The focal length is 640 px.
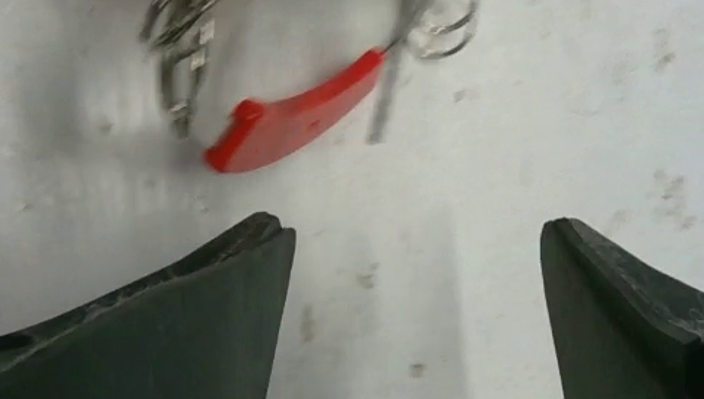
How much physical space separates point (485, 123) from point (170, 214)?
11.4cm

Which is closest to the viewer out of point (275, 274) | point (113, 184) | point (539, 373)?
point (275, 274)

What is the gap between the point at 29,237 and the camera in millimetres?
159

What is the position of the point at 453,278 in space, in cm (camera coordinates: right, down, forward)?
(3.6, 2.7, 22.2)

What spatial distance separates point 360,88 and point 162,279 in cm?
10.1

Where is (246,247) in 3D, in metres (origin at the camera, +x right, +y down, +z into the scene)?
(-0.019, 0.009, 0.120)

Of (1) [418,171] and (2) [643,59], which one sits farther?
(2) [643,59]

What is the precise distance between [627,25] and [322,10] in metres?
0.154

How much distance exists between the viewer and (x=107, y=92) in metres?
0.165

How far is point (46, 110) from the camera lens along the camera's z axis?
15.9 centimetres

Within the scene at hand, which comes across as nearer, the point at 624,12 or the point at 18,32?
the point at 18,32

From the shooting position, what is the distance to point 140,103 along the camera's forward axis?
169mm

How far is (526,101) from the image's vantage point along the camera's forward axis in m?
0.237

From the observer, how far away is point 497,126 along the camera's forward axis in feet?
0.756

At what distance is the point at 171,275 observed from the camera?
4.18 inches

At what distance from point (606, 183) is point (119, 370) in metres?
0.233

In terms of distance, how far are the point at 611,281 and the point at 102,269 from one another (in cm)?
12.4

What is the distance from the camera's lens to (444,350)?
0.221 m

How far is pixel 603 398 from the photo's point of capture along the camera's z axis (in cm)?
9.6

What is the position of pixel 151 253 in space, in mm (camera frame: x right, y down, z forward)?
(-51, 14, 172)

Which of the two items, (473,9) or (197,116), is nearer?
(197,116)

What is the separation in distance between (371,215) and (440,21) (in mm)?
72

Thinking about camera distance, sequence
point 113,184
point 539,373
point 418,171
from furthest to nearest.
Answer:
point 539,373 > point 418,171 > point 113,184
